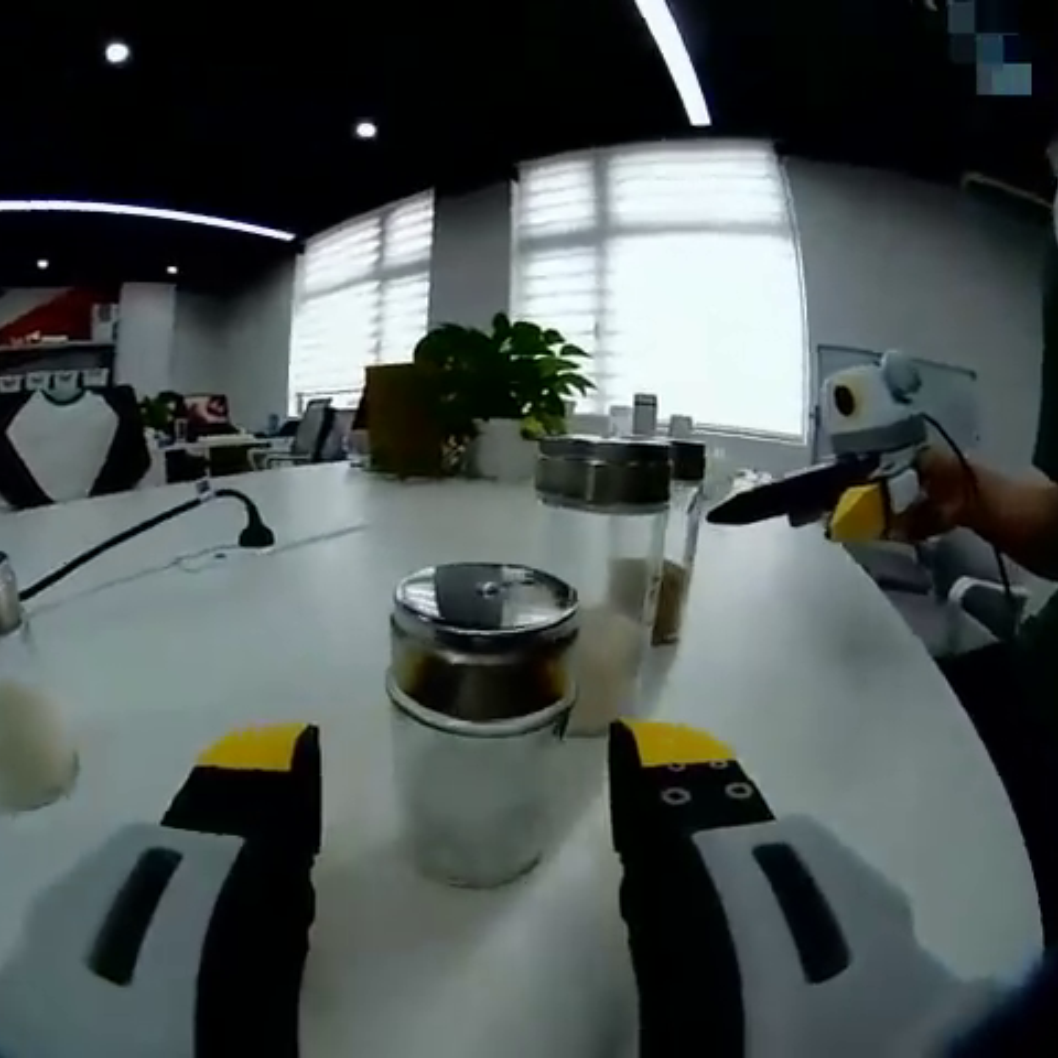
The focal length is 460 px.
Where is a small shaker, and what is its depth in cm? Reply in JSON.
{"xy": [481, 629], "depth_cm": 8.7}
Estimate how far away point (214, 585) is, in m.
0.325
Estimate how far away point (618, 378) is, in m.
2.349
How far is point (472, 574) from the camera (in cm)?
11.4
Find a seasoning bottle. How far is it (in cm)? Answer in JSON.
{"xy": [602, 486], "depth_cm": 15.5}
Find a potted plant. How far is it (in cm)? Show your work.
Location: (505, 380)
Edges: (451, 441), (535, 325)
Apparent size = √((535 − 451)² + (441 − 325)²) = 143 px
Real size ≈ 30.7 cm
Distance from the camera = focal length × real size ÷ apparent size = 460 × 30.7 ÷ 143 = 98.8 cm
